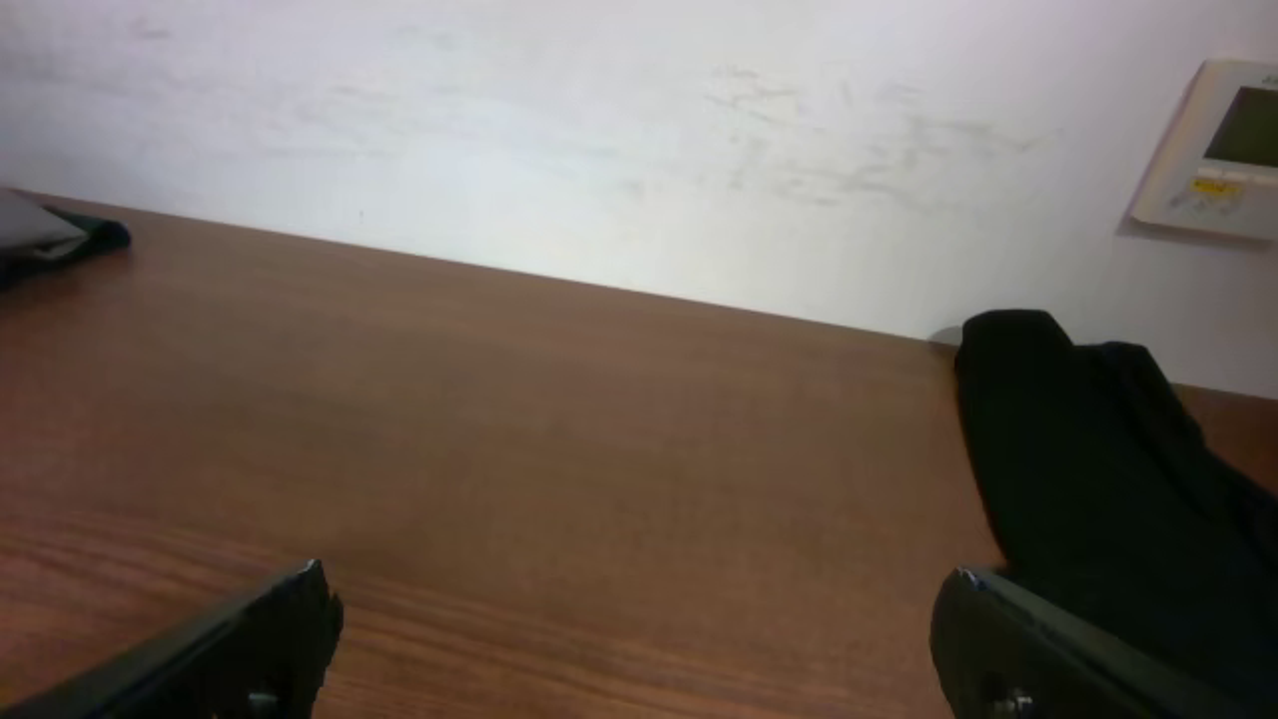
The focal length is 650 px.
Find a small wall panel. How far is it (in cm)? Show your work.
Location: (1219, 150)
Edges: (1205, 64), (1205, 240)
Size in the image = 240 - 64 = 176 px
Real size ≈ 14.2 cm
Depth = focal length * real size / size in the image = 650 * 14.2 / 176 = 52.4 cm
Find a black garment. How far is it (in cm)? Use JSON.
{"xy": [1099, 460], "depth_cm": 43.6}
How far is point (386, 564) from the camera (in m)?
0.306
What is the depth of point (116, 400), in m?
0.388
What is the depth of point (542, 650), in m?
0.276
